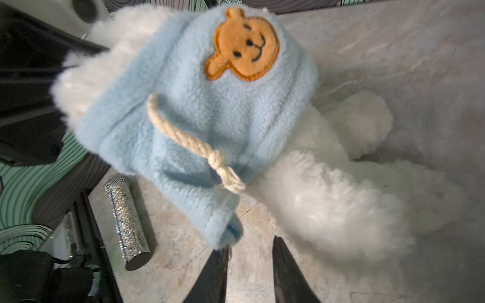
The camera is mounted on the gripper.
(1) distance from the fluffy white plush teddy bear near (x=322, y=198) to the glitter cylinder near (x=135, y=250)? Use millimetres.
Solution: Approximately 341 mm.
